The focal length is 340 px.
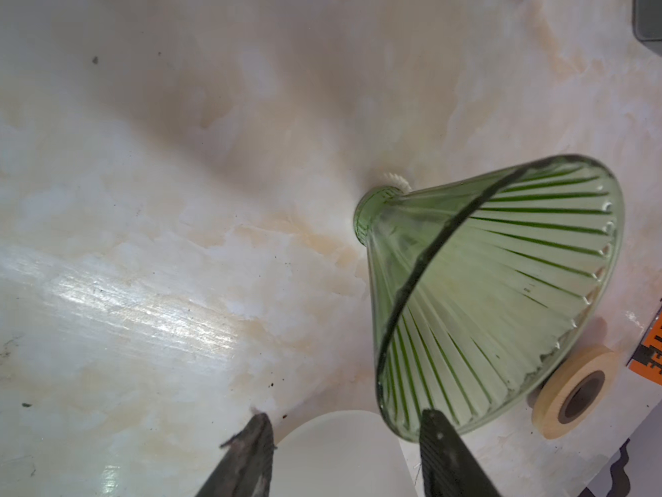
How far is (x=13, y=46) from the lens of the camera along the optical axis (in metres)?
0.094

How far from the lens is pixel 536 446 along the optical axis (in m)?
0.393

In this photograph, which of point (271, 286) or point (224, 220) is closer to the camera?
point (224, 220)

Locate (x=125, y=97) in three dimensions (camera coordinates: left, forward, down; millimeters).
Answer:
(65, 108, -45)

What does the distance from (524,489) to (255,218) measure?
52.0 cm

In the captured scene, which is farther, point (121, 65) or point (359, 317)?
point (359, 317)

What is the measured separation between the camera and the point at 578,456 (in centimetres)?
48.6

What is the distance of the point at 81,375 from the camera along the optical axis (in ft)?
0.458

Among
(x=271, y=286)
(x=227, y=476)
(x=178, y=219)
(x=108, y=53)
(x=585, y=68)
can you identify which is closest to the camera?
(x=227, y=476)

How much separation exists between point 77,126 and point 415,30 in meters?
0.126

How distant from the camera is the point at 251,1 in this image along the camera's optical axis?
110 millimetres

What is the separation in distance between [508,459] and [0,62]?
48.5cm

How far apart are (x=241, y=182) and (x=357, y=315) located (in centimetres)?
9.4

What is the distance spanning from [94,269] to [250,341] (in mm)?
71

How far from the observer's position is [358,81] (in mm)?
134

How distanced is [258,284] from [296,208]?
0.037m

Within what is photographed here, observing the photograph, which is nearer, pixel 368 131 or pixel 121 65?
pixel 121 65

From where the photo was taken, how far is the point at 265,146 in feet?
0.428

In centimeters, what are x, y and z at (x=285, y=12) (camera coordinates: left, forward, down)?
(1.5, 11.5, -7.6)

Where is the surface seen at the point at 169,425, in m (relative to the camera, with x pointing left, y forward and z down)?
(0.078, 0.167, 0.080)

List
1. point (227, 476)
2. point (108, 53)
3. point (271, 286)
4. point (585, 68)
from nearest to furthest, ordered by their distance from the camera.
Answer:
point (227, 476)
point (108, 53)
point (271, 286)
point (585, 68)

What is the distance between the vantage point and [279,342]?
0.568 ft

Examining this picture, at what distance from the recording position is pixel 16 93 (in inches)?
3.87
